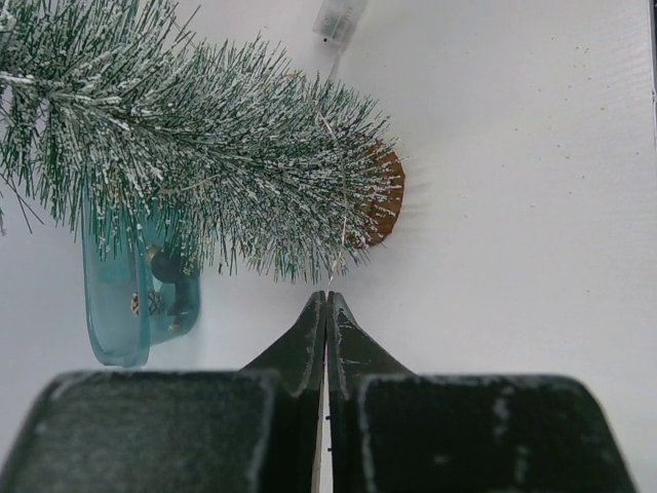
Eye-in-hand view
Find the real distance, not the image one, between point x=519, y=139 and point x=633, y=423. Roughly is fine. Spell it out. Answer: sixteen centimetres
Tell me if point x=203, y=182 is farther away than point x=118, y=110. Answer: yes
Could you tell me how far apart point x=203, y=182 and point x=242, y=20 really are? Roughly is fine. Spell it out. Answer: thirty-three centimetres
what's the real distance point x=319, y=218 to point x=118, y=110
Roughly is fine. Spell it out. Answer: thirteen centimetres
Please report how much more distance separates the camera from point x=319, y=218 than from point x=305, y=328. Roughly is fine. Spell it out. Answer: fifteen centimetres
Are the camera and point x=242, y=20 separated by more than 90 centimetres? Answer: no
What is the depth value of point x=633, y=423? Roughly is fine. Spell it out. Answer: twenty centimetres
